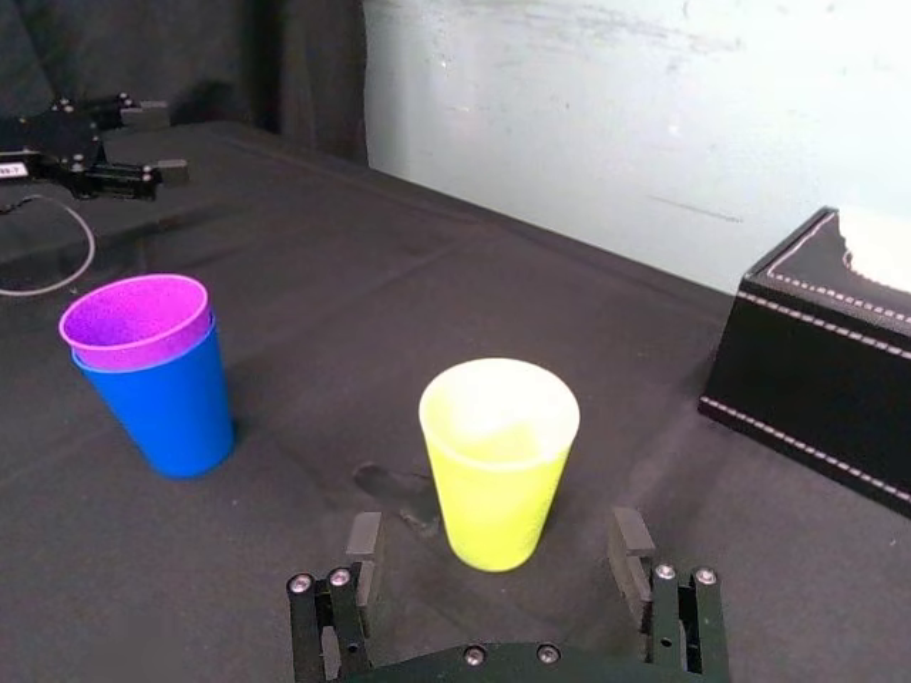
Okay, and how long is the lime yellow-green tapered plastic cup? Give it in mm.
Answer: 91 millimeters
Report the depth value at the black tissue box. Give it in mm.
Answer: 280 millimeters
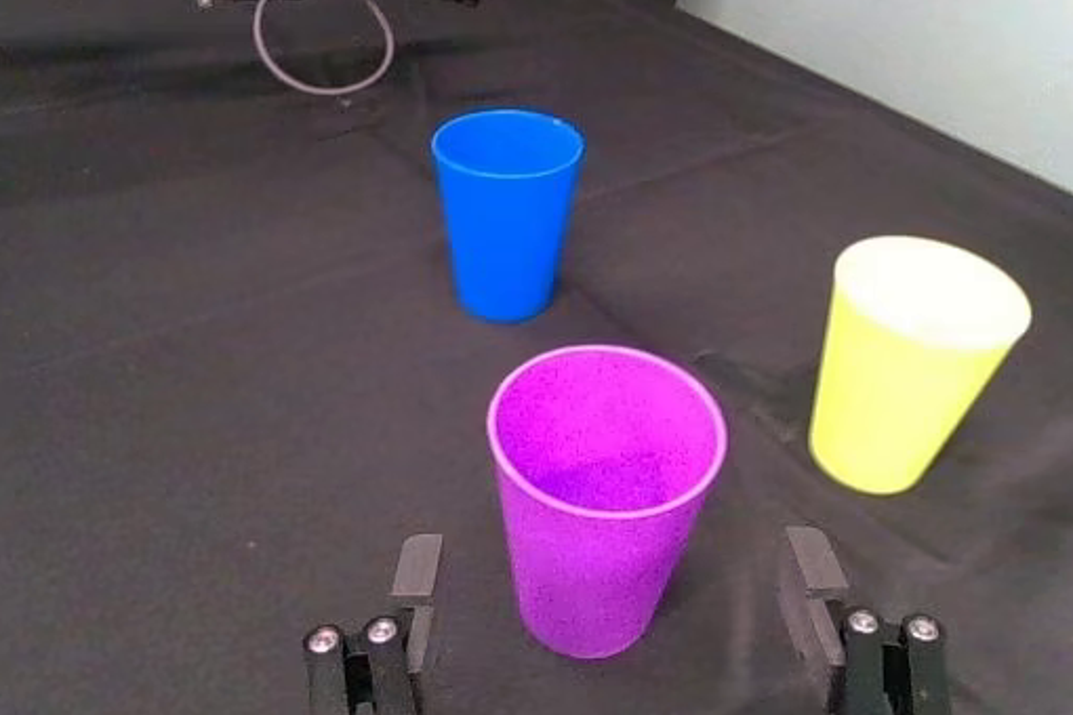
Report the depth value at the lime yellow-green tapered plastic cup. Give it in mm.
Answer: 277 millimeters
